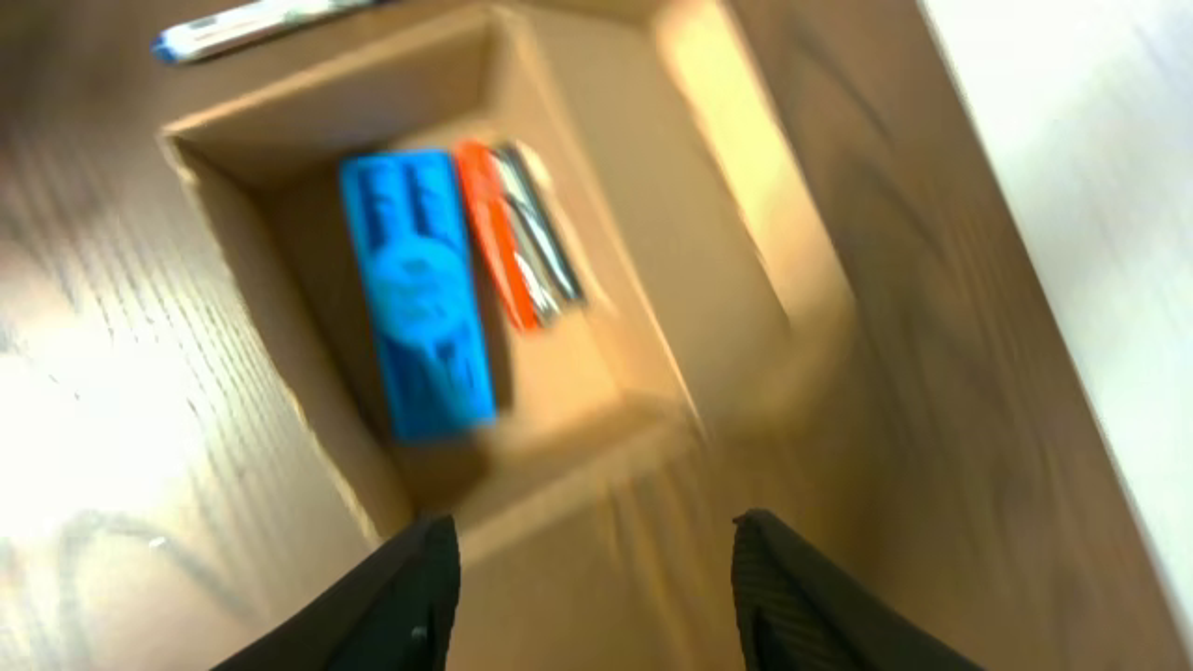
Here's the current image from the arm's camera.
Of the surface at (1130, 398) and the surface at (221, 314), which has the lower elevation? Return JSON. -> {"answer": "surface at (221, 314)"}
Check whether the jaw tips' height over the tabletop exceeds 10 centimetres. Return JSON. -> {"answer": true}
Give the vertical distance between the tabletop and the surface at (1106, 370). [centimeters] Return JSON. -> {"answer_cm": 2.1}
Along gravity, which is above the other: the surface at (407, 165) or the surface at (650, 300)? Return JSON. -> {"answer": "surface at (650, 300)"}
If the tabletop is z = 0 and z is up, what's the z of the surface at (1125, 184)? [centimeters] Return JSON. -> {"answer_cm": 7.3}
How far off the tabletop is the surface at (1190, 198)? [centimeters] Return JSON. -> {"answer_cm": 9.9}
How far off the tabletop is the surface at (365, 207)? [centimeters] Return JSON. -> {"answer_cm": 2.1}
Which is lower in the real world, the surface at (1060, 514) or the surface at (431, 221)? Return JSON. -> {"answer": "surface at (1060, 514)"}
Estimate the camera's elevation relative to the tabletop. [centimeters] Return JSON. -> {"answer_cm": 34.2}
